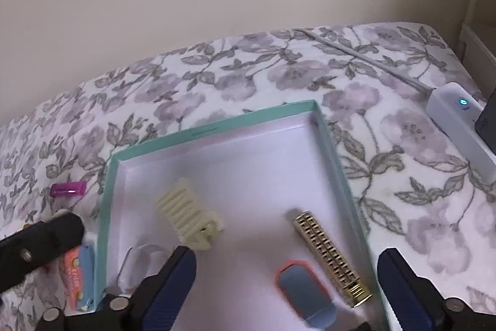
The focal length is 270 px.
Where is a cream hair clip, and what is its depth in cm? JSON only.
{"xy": [189, 220], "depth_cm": 17.9}
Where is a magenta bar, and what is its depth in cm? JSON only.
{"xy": [68, 190], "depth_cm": 26.6}
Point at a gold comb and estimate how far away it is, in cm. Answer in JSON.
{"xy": [329, 258], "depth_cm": 17.9}
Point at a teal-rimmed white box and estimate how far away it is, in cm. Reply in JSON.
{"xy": [211, 131], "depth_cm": 25.8}
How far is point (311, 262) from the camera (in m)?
0.20
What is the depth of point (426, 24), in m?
0.38
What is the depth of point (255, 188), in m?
0.24
